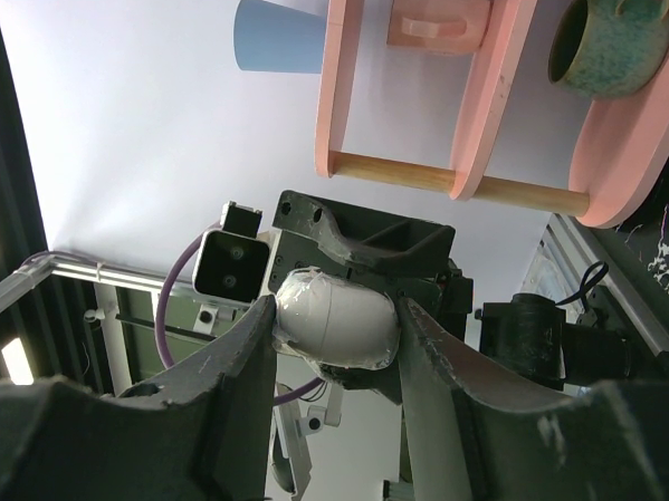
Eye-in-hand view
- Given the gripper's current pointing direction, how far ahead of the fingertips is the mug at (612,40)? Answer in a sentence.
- Counting only the direction the gripper points, the mug at (612,40) is ahead of the jaw tips by 33.9 cm.
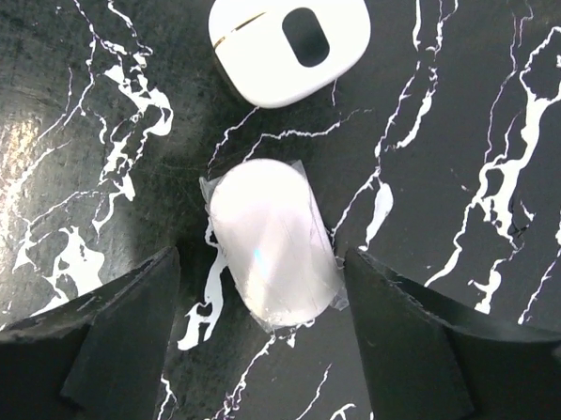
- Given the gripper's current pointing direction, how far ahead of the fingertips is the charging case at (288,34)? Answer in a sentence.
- Counting only the direction the gripper points, the charging case at (288,34) is ahead of the jaw tips by 3.9 cm.
